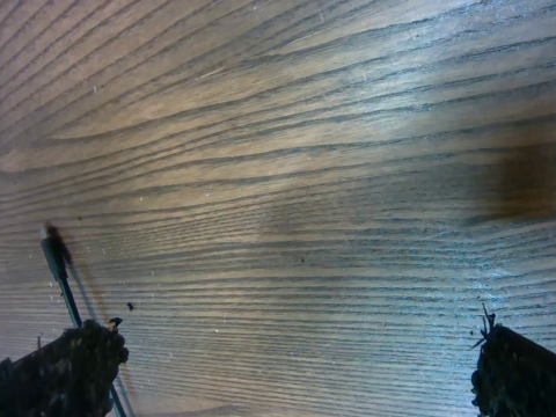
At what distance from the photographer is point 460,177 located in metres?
0.122

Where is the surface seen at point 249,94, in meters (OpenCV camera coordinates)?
(-0.011, -0.045, 0.148)

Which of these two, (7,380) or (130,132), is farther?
(130,132)

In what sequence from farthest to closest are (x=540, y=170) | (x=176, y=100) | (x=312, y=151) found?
(x=176, y=100) → (x=312, y=151) → (x=540, y=170)

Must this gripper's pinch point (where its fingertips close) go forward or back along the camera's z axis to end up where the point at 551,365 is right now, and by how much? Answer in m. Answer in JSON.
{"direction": "back", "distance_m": 0.027}

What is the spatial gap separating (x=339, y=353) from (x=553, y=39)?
0.139 meters

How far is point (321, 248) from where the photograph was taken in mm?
154

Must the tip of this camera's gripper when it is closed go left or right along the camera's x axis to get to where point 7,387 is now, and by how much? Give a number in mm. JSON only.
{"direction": "left", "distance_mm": 50}

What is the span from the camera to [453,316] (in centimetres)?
13.7

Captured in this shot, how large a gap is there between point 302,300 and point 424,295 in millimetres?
52

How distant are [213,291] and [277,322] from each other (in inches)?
1.42

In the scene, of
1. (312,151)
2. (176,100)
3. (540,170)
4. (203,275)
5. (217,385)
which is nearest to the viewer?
(540,170)

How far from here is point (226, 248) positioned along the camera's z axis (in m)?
0.177

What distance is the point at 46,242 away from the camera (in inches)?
9.02

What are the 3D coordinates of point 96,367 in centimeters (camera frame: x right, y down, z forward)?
(-4.1, 3.6, 8.7)

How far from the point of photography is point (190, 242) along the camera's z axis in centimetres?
18.6

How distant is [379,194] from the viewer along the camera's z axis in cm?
13.6

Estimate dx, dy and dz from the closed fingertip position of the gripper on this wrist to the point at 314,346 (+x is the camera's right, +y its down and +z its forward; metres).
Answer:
(0.011, 0.029, 0.076)

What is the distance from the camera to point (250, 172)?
15.9 cm

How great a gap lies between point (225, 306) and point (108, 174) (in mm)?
90

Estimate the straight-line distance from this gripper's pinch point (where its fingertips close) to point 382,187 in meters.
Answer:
0.067

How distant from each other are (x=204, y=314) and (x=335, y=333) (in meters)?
0.071

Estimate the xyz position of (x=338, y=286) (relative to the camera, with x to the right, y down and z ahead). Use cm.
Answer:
(2.6, 3.3, 15.6)

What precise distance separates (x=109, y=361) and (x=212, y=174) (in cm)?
9.2

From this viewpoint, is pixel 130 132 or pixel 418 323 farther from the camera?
pixel 130 132

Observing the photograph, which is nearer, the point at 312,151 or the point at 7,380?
the point at 7,380

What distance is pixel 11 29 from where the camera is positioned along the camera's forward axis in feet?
0.650
